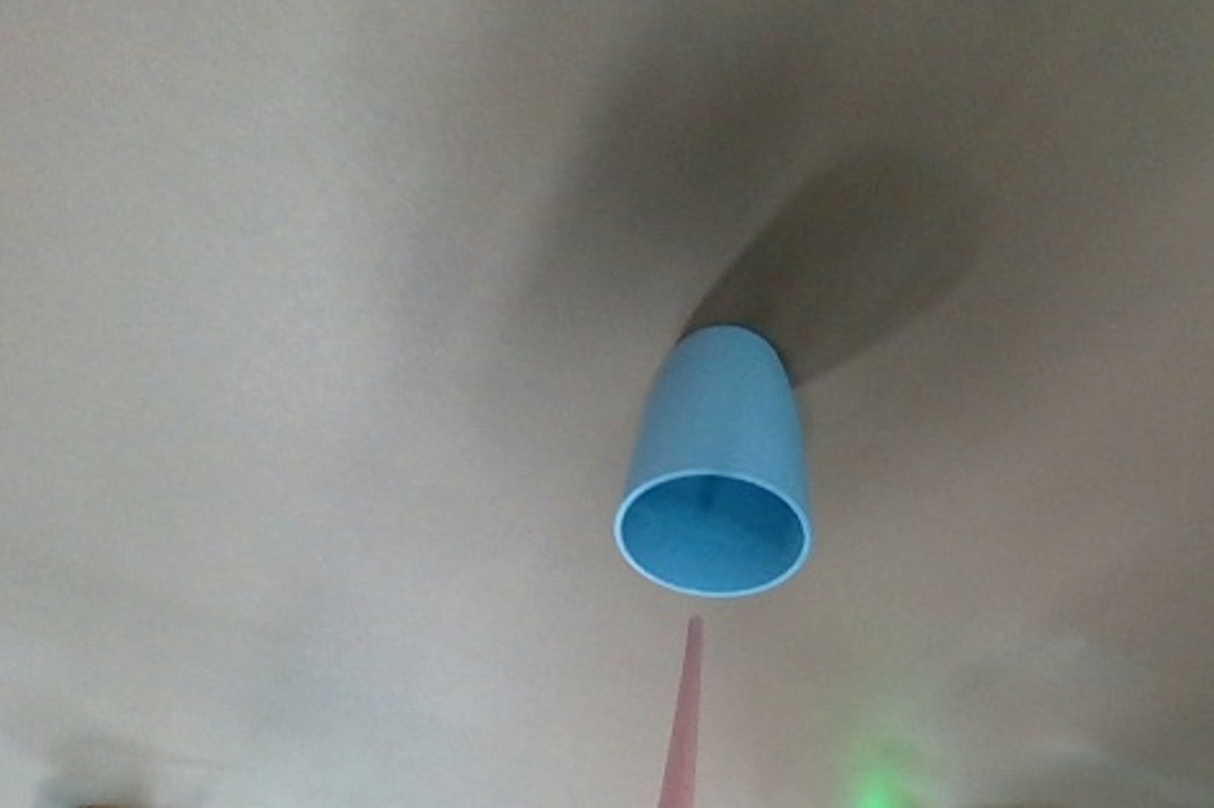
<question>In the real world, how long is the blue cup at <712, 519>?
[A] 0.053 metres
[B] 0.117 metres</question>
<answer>B</answer>
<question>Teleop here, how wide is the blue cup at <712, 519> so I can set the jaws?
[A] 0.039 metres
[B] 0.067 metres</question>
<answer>B</answer>
